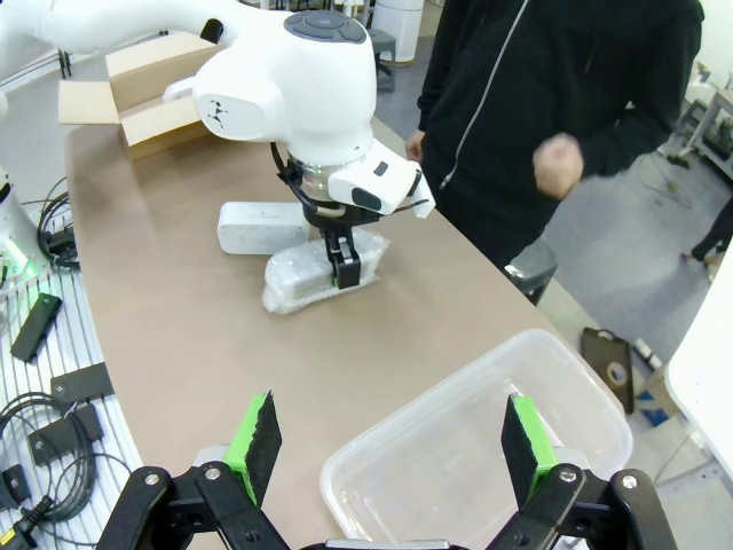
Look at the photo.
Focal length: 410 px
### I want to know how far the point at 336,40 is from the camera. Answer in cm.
29.2

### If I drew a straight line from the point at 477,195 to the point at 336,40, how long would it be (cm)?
55.1

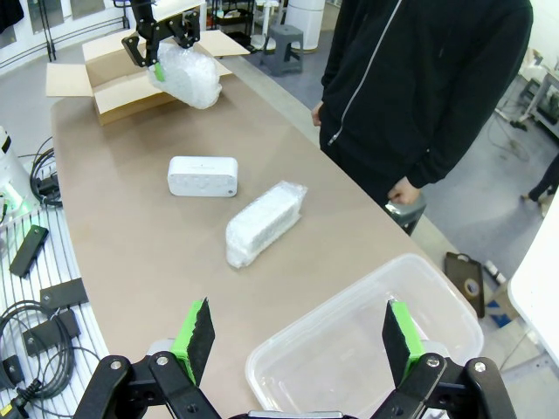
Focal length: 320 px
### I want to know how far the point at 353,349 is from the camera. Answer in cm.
47.6

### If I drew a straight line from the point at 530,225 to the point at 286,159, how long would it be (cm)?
245.0

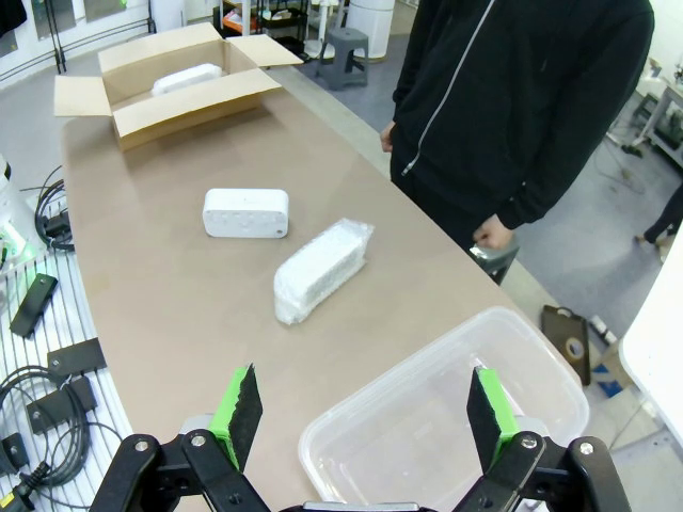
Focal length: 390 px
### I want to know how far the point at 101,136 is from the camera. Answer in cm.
76.7

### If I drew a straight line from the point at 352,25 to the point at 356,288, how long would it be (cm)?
312.6

